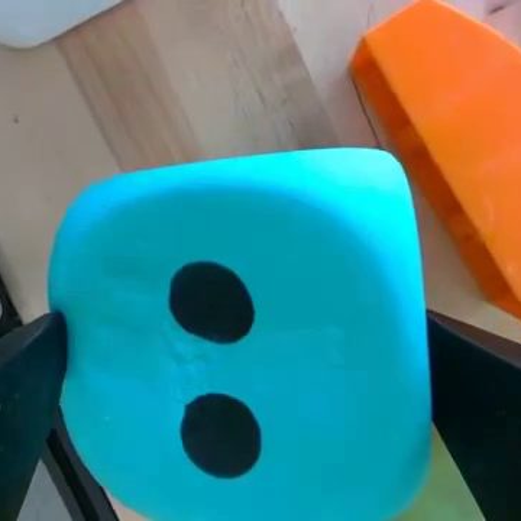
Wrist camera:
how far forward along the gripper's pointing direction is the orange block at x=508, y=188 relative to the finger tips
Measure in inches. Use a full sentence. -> The approach-axis offset between the TCP and the orange block at x=508, y=188 is 0.3 inches.
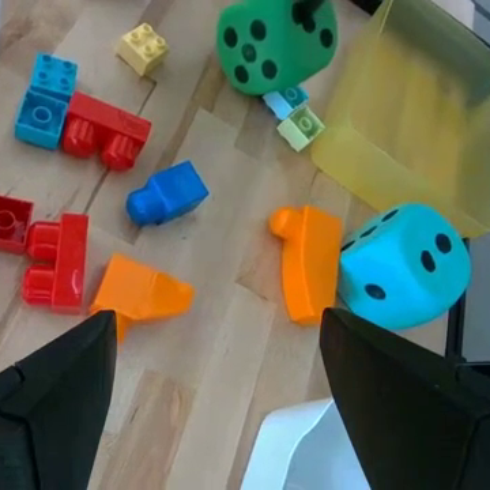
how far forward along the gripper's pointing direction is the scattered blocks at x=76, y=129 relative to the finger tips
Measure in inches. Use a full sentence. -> The approach-axis offset between the TCP and the scattered blocks at x=76, y=129 is 9.5 inches.
